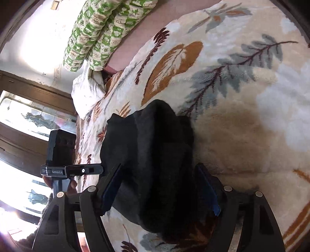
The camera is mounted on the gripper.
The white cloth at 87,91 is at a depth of 0.510 metres.
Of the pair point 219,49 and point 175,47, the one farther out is point 175,47.
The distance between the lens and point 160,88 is 0.201 metres.
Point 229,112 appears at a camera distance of 0.103 metres.
